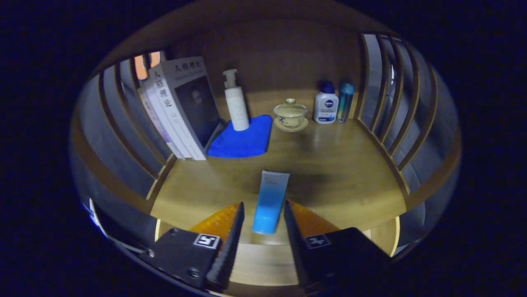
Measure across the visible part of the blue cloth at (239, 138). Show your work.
Real span ~ 13.8 cm
Edges: (211, 143), (269, 133)
Span in pixels = sqrt((269 - 211)**2 + (143 - 133)**2) = 59 px
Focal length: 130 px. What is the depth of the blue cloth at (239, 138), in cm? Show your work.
Depth = focal length * real span / span in pixels = 130 * 13.8 / 59 = 30.4 cm
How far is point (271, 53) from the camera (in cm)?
23.3
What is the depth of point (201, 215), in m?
0.179
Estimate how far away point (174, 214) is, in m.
0.175
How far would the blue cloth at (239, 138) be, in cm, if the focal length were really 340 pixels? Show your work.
Depth = focal length * real span / span in pixels = 340 * 13.8 / 59 = 79.5 cm
